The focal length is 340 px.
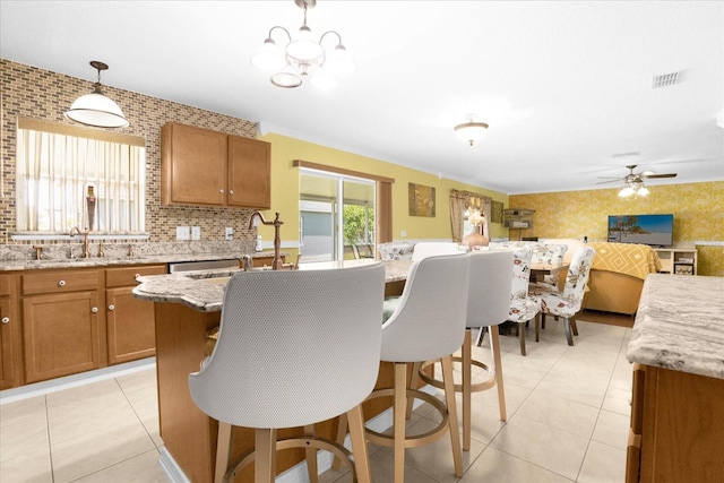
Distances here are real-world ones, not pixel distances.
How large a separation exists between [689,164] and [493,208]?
4.00 m

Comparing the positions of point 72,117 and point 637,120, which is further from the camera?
point 637,120

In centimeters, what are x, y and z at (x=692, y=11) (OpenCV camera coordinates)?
(196, -136, 204)

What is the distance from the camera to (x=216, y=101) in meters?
3.50

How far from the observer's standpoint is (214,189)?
3.49 m

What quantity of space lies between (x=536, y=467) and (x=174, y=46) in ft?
11.2

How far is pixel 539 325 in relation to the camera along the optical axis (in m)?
3.65

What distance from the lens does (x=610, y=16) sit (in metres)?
2.11

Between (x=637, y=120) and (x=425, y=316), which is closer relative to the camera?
(x=425, y=316)

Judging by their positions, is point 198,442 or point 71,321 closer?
point 198,442

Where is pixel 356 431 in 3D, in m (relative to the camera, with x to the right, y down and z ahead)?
(-0.02, 0.61, 1.10)

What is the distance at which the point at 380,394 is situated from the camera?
5.05ft

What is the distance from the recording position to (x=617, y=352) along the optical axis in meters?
3.28

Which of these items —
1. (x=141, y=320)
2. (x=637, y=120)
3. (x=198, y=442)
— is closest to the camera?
(x=198, y=442)

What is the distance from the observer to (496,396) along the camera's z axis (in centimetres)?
241

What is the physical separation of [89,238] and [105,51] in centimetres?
154

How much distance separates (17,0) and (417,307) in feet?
9.36

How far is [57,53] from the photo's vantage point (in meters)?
2.59

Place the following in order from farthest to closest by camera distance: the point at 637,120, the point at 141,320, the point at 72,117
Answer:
the point at 637,120 → the point at 141,320 → the point at 72,117

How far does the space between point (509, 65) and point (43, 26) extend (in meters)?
3.29

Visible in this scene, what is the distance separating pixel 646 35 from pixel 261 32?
2566mm

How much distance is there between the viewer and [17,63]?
2.72 metres

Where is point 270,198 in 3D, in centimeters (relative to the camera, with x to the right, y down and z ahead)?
(-108, -51, 410)
